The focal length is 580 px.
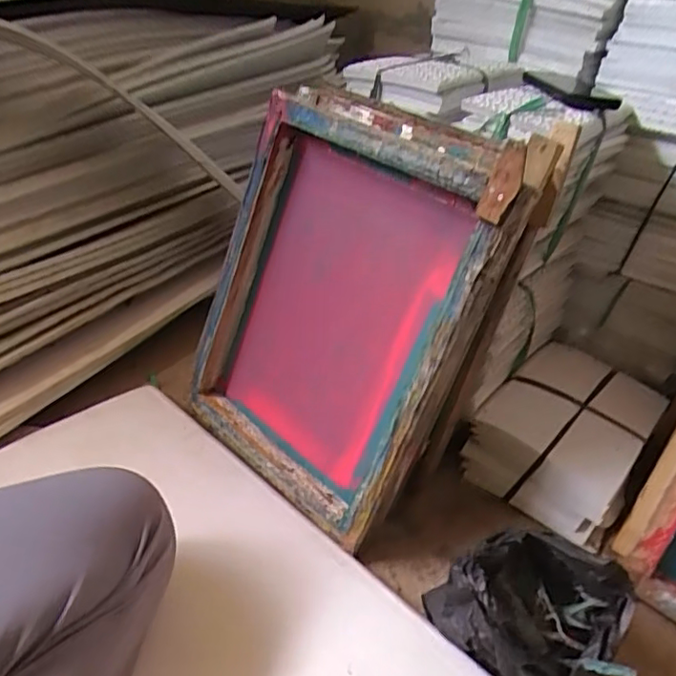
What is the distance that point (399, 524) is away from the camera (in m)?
0.748

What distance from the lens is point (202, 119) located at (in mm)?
915

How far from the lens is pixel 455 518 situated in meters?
0.766

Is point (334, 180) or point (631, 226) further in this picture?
point (631, 226)

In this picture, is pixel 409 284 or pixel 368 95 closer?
pixel 409 284

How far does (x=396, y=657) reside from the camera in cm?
57.6

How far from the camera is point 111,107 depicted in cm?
90.1

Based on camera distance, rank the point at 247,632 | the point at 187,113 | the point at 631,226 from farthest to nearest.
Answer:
the point at 187,113 → the point at 631,226 → the point at 247,632

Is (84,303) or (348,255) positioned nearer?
(348,255)

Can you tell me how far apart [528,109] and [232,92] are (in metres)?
0.508

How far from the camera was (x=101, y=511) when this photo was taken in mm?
487

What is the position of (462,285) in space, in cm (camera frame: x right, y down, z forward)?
(12.2, -5.1, 56.4)

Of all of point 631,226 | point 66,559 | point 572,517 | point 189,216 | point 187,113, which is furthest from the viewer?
point 189,216

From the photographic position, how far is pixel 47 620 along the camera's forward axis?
437 millimetres

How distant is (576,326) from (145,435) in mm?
666

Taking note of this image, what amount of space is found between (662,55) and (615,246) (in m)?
0.252

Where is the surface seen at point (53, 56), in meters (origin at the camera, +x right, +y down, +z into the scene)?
(-0.430, -0.426, 0.875)

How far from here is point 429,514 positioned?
763mm

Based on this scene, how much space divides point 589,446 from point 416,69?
53.5cm

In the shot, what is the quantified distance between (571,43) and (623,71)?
0.256 feet

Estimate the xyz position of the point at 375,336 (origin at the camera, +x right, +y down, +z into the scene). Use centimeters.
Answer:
(4.5, -0.2, 68.9)

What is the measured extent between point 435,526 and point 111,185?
0.702 meters

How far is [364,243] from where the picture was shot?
0.709 m
